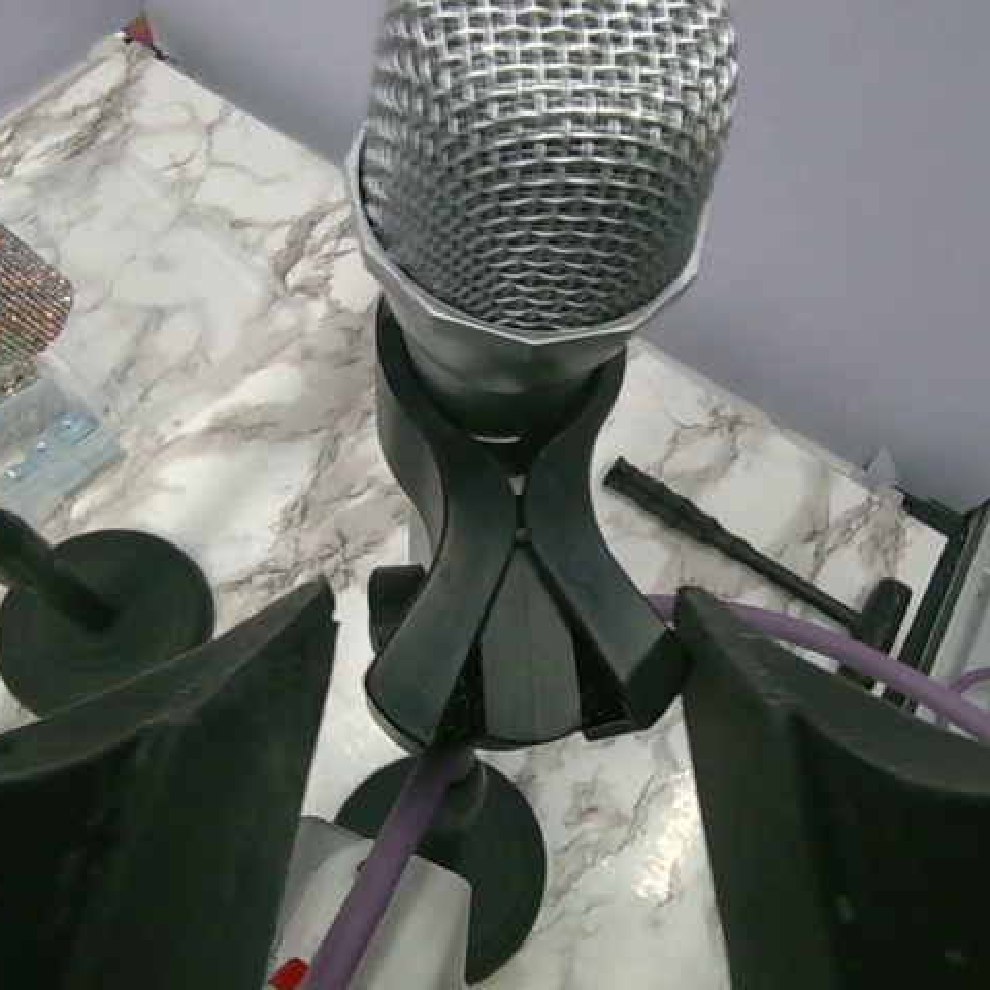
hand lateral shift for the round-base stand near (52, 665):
left 25 cm
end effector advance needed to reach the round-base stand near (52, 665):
12 cm
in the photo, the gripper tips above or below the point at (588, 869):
above
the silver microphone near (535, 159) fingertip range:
8 cm
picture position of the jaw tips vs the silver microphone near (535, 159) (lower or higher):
lower
